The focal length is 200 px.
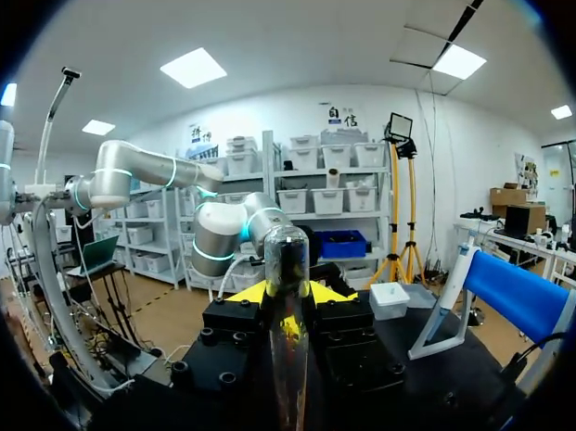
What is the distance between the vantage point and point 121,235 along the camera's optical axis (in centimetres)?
252.2

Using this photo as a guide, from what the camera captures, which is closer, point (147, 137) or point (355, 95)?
point (355, 95)

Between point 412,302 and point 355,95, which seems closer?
point 412,302

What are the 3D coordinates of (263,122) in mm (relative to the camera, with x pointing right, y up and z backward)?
(-319, 1215, -2356)

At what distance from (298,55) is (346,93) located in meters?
0.874

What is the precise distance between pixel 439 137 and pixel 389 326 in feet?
8.867

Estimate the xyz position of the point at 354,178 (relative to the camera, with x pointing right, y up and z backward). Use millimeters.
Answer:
(747, 415, -2079)

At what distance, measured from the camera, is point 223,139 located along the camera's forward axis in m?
2.483

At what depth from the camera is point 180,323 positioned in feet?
4.877

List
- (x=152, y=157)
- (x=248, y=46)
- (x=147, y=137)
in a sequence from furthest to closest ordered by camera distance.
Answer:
1. (x=147, y=137)
2. (x=248, y=46)
3. (x=152, y=157)

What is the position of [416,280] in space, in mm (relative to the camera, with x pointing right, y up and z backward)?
(1609, -820, -1967)

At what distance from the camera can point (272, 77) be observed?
1.975 meters

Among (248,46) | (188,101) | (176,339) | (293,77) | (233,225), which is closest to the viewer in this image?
(233,225)

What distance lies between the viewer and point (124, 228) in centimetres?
235.4

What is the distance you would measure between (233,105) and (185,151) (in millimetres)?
1019

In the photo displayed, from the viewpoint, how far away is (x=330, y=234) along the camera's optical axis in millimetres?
2206

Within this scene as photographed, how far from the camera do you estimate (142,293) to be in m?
1.939

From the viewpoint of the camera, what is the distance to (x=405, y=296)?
1.544 ft

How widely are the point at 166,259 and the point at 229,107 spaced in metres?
2.493

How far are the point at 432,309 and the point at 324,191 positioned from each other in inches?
53.25

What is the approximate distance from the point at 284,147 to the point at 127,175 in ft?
6.945

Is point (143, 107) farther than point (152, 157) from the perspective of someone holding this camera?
Yes

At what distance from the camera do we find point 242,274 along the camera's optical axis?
6.631 feet
